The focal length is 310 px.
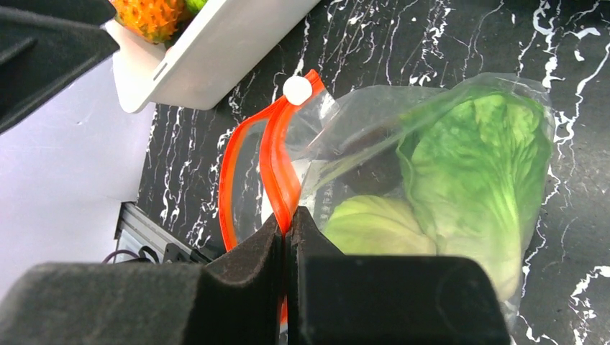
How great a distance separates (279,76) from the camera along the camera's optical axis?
48.3cm

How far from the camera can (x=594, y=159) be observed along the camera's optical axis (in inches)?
10.49

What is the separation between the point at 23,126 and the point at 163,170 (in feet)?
0.803

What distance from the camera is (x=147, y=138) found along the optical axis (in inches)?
27.88

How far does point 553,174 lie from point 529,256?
79 millimetres

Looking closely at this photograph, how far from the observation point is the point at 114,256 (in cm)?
74.2

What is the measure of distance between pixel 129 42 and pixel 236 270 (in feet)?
1.889

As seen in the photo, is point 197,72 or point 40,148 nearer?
point 197,72

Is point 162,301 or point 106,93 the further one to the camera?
point 106,93

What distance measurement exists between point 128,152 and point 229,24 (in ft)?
1.525

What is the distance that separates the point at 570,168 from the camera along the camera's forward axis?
0.275 metres

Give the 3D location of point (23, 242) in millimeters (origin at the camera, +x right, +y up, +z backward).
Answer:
(-556, -132, -608)

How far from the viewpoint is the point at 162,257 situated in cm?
63.9

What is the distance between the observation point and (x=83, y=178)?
657 millimetres

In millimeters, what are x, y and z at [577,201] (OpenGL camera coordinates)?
(240, -23, -271)

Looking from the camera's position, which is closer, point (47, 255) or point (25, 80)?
point (25, 80)

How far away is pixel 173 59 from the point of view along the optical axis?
39.4 centimetres
